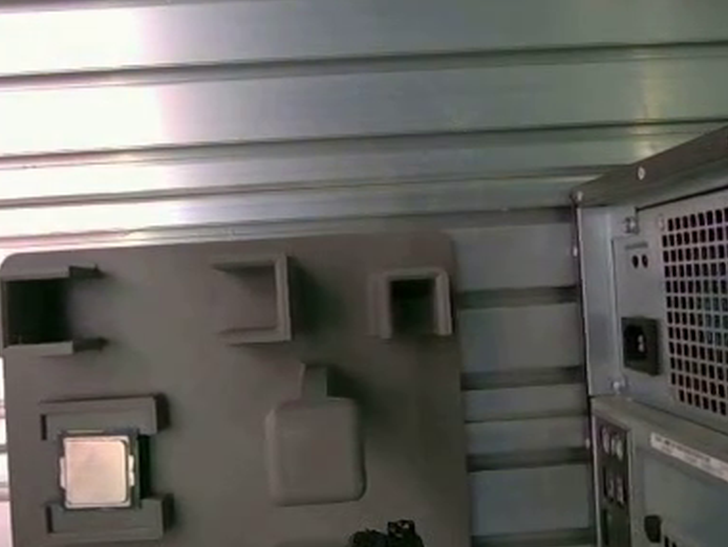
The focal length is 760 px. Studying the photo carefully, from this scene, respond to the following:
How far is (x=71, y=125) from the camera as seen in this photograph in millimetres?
368

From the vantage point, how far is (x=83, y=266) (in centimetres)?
34.2

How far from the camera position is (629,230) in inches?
13.47

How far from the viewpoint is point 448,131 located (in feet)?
1.237

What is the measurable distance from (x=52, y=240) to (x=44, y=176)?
3.1cm

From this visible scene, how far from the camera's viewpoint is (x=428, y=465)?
0.367m

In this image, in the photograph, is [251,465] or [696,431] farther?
[251,465]

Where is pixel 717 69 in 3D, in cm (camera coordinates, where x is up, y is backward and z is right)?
(10.3, -38.5, 17.9)

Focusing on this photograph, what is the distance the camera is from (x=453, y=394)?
14.53 inches

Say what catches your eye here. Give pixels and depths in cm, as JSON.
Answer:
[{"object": "cpu", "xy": [94, 469], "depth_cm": 34.5}]

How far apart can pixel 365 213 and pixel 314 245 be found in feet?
0.101

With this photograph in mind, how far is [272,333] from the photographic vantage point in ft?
1.063

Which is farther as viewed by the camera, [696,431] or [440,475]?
[440,475]

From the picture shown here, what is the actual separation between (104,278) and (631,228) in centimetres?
24.7

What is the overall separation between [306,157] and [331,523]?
17.8 cm

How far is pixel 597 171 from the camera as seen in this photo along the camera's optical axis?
14.97 inches

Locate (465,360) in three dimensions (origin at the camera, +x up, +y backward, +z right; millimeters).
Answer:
(-43, -375, 50)
